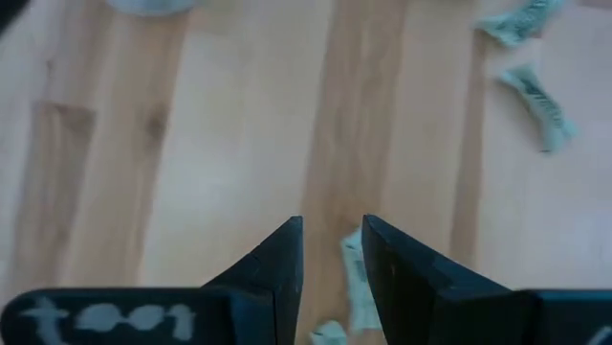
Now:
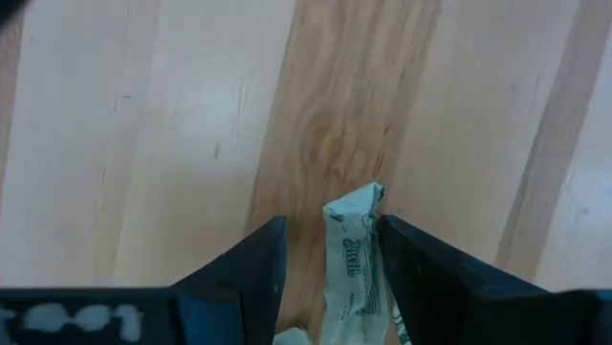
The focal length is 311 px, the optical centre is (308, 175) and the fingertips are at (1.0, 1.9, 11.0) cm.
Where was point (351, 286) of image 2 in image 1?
[364, 288]
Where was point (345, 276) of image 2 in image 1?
[360, 282]
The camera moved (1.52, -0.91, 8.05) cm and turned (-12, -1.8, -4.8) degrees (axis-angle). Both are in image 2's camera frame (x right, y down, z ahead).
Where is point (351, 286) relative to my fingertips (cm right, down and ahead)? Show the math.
In image 1: (364, 288)
Lens distortion: small
Corrected for the turn = (364, 288) rotated by (12, 1.8, 4.8) degrees = (364, 223)
Disparity in y = 223 - 286 = -63 px
Pixels from centre = 223 - 175 = 48 px
Depth = (focal length * move down - pixels from centre * move ahead) / disparity = (311 * (-0.91) - 48 * 8.05) / (-63) = (-283.01 - 386.4) / (-63) = -669.41 / (-63) = 10.6 cm
Right of the camera = (x - centre x) * depth / focal length = (351 - 308) * 10.6 / 311 = 1.5 cm
Down from the camera = (y - centre y) * depth / focal length = (286 - 175) * 10.6 / 311 = 3.8 cm
Offset = (right, down, depth) - fingertips = (1.5, 3.8, 10.6) - (1.0, 1.9, 11.0) = (0.5, 1.9, -0.4) cm
If I closed now, would that point be between the fingertips? maybe
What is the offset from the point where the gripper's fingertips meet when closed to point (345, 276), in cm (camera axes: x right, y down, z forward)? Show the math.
In image 1: (360, 282)
Lens distortion: small
Corrected for the turn = (360, 282) rotated by (12, 1.8, 4.8) degrees = (361, 218)
Disparity in y = 218 - 276 = -58 px
Pixels from centre = 218 - 175 = 43 px
Depth = (focal length * move down - pixels from centre * move ahead) / disparity = (311 * (-0.91) - 43 * 8.05) / (-58) = (-283.01 - 346.15) / (-58) = -629.16 / (-58) = 10.8 cm
Right of the camera = (x - centre x) * depth / focal length = (345 - 308) * 10.8 / 311 = 1.3 cm
Down from the camera = (y - centre y) * depth / focal length = (276 - 175) * 10.8 / 311 = 3.5 cm
Offset = (right, down, depth) - fingertips = (1.3, 3.5, 10.8) - (1.0, 1.9, 11.0) = (0.3, 1.6, -0.2) cm
If I closed now, would that point be between the fingertips? maybe
